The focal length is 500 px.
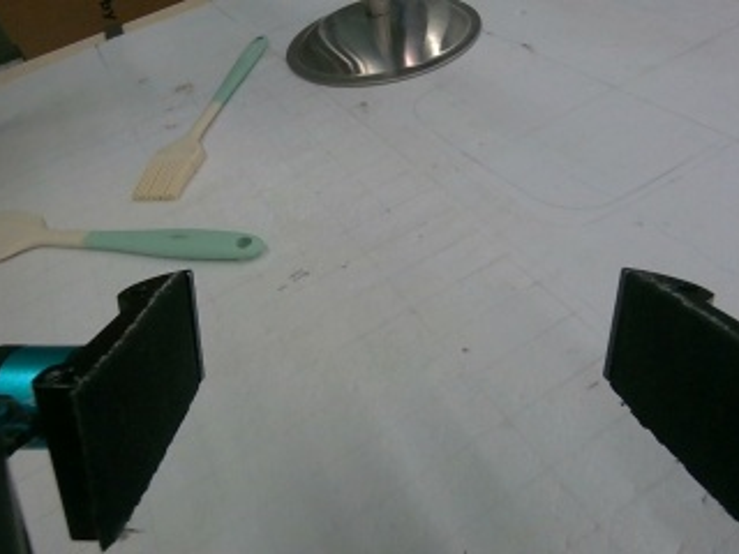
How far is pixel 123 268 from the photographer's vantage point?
250 millimetres

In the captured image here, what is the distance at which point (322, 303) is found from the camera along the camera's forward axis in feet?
0.707

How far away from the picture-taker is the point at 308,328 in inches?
8.16

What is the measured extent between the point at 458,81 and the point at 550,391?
22.0cm

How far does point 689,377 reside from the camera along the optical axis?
0.250ft

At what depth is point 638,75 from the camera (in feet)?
0.969

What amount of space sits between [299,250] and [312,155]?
0.078 metres

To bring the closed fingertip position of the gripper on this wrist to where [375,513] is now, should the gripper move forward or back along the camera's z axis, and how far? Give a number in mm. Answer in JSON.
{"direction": "forward", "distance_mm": 43}

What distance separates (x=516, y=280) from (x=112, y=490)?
0.172m

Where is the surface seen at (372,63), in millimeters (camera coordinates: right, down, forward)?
(2, -147, 345)

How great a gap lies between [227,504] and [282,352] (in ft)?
0.196

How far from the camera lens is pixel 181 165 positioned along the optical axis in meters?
0.303

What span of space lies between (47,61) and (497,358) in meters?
0.525

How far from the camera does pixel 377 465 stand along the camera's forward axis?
16.5cm

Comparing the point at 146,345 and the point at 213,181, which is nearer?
the point at 146,345

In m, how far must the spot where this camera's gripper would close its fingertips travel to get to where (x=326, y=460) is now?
0.081

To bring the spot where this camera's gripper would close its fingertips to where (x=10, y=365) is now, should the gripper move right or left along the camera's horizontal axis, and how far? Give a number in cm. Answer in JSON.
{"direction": "left", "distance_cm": 5.6}

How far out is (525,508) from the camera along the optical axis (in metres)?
0.150

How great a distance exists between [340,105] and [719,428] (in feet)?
0.969

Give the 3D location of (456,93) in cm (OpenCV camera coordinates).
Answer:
(5.4, -11.4, 31.4)

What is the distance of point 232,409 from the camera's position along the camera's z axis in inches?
7.36

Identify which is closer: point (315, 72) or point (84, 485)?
point (84, 485)

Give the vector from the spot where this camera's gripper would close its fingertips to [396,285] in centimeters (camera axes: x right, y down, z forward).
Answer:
(0.7, -0.3, 10.3)

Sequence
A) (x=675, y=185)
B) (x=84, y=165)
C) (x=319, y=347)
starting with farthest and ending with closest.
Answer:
(x=84, y=165)
(x=675, y=185)
(x=319, y=347)

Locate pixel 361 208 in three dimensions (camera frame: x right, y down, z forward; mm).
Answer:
(-4, -34, 254)

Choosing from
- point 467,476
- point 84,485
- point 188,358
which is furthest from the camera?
point 467,476
